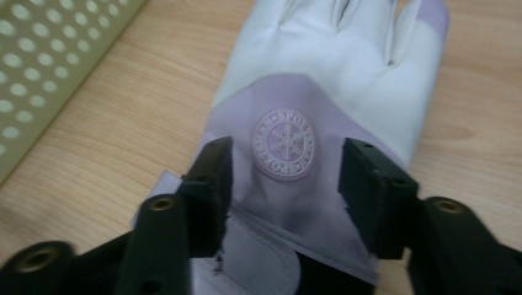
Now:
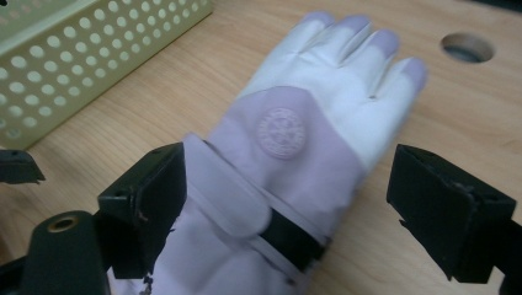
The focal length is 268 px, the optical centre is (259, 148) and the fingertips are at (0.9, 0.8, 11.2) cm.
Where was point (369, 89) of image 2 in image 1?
[384, 52]
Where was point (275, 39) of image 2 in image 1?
[240, 8]
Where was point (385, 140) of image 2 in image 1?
[420, 118]
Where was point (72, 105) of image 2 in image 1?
[16, 149]
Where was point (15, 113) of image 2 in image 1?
out of view
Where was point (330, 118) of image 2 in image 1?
[342, 106]
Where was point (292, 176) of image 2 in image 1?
[312, 201]
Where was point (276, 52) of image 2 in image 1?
[249, 28]
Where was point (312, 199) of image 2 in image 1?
[339, 226]
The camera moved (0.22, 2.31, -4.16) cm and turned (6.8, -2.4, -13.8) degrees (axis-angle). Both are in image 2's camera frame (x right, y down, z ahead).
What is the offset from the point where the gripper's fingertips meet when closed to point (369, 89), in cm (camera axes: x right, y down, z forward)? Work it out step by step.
Match in image 1: (384, 52)
Lens distortion: small
Corrected for the turn = (384, 52) rotated by (-6.8, 2.4, 13.8) degrees = (410, 118)
Shift in x = 410 - 369 = 41 px
Pixels from centre = 410 - 259 = 151 px
Depth = (focal length * move right - pixels from centre * move ahead) / shift = (268 * 0.22 - 151 * (-4.16)) / 41 = (58.96 - (-628.16)) / 41 = 687.12 / 41 = 16.8 cm
Right of the camera = (x - centre x) * depth / focal length = (369 - 259) * 16.8 / 268 = 6.9 cm
Down from the camera = (y - centre y) * depth / focal length = (89 - 148) * 16.8 / 268 = -3.7 cm
Offset = (right, down, depth) - fingertips = (6.9, -3.7, 16.8) - (0.9, 0.8, 11.2) = (6.0, -4.5, 5.6) cm
Between the fingers? no
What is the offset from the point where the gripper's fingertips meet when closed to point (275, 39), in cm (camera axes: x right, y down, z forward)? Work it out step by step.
Match in image 1: (240, 8)
Lens distortion: small
Corrected for the turn = (240, 8) rotated by (-6.8, 2.4, 13.8) degrees = (280, 47)
Shift in y = 47 - 39 = 8 px, too small to triangulate
Depth by eye ~ 30.8 cm
Right of the camera = (x - centre x) * depth / focal length = (275 - 259) * 30.8 / 268 = 1.8 cm
Down from the camera = (y - centre y) * depth / focal length = (39 - 148) * 30.8 / 268 = -12.5 cm
Offset = (right, down, depth) - fingertips = (1.8, -12.5, 30.8) - (0.9, 0.8, 11.2) = (0.9, -13.3, 19.6) cm
Between the fingers? no
